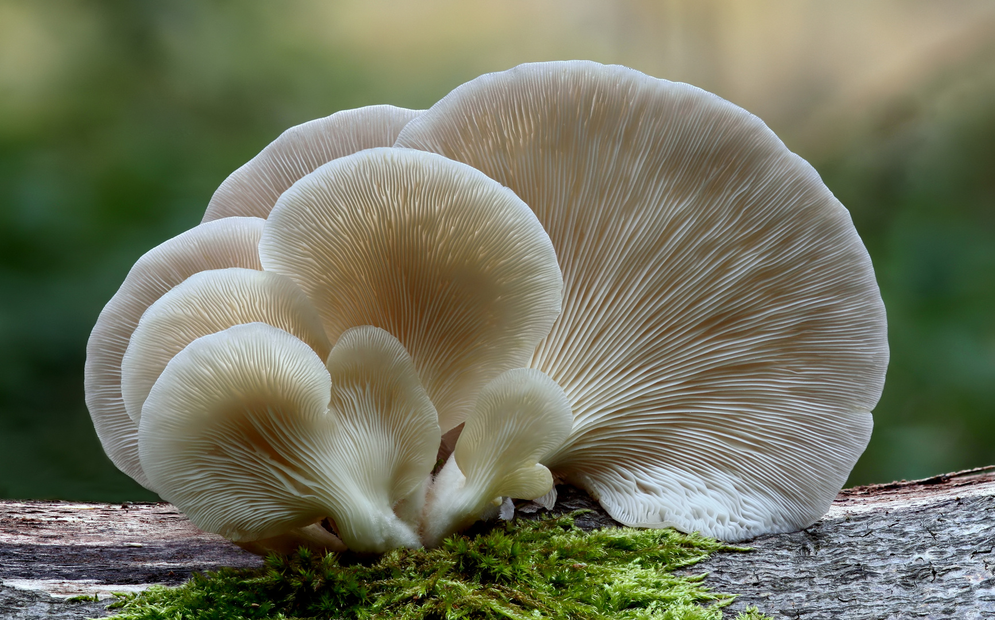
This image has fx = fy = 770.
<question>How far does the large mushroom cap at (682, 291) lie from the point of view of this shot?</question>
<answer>The photo places the large mushroom cap at (682, 291) at a depth of 17.2 cm.</answer>
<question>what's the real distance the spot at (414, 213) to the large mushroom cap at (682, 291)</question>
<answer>The real-world distance between the spot at (414, 213) and the large mushroom cap at (682, 291) is approximately 6.7 cm.</answer>
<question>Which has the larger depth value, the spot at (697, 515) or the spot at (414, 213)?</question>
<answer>Of the spot at (697, 515) and the spot at (414, 213), the one with the larger depth is the spot at (697, 515).</answer>
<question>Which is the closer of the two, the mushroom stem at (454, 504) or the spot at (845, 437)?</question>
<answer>Of the two, the mushroom stem at (454, 504) and the spot at (845, 437), the one nearest the camera is the mushroom stem at (454, 504).</answer>
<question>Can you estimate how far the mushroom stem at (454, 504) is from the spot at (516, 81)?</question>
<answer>Measured point to point, the spot at (516, 81) and the mushroom stem at (454, 504) are 8.6 cm apart.</answer>
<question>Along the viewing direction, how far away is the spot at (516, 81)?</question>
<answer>From the lens, the spot at (516, 81) is about 15.7 cm away.</answer>
